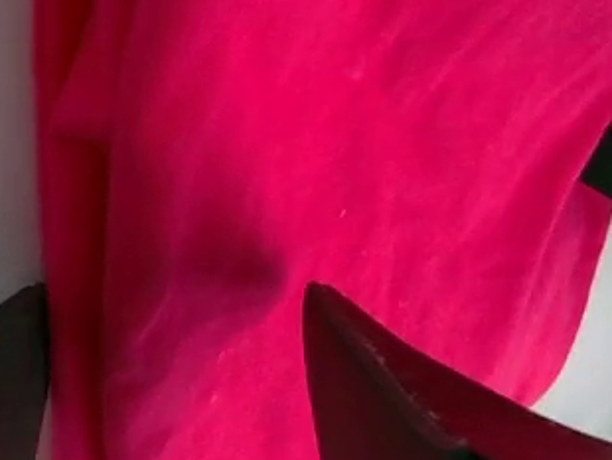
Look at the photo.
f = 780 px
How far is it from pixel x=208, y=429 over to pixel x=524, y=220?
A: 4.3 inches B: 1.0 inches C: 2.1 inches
A

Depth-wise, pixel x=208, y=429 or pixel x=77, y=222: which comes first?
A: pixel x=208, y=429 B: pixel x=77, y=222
B

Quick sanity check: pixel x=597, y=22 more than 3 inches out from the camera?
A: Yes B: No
A

